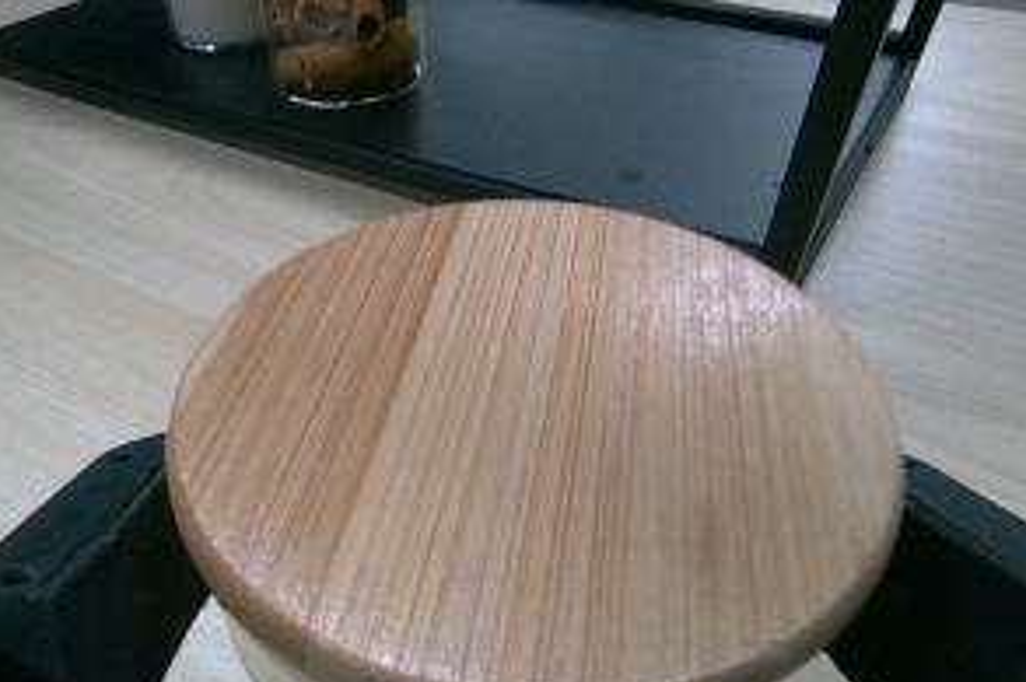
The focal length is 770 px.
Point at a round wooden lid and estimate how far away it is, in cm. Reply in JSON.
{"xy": [537, 452], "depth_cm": 7.3}
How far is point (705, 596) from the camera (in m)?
0.062
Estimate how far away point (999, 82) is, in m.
0.371
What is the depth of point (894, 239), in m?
0.270
